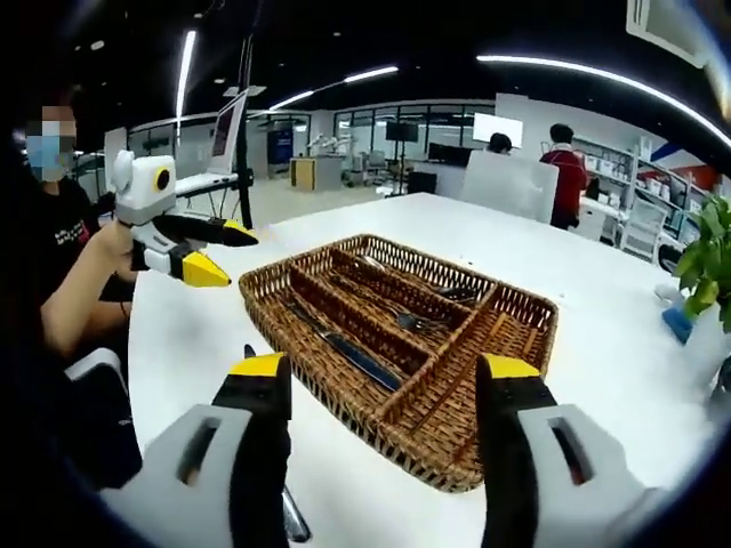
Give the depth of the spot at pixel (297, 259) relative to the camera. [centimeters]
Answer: 35.5
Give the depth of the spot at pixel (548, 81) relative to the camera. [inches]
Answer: 96.4
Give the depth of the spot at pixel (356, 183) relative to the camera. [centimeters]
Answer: 511.5
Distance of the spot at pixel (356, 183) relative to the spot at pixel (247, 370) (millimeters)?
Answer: 5303
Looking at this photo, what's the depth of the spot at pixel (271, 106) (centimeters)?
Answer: 484.6
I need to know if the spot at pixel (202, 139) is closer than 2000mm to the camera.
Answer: No.
